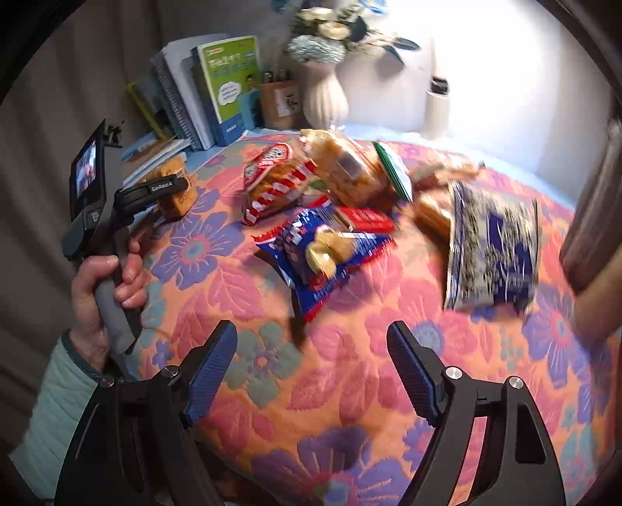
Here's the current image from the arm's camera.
Give the depth of the yellow cake pack seen at 176,199 relative to the camera. Report lengths in centimeters.

~27.5cm

Is it the case that the spot at 503,282 lies farther from the camera than the spot at 225,145?

No

Work out how far the spot at 458,322 is from the spot at 225,145. Report lengths in centimeters.

~55.2cm

Does the spot at 162,229 lie beyond 44cm of the camera?

No

Compared with the spot at 458,322, is the spot at 145,150 closer to the camera?

No

From where the camera sits, does the spot at 236,451 lie nearer than the spot at 479,183?

Yes

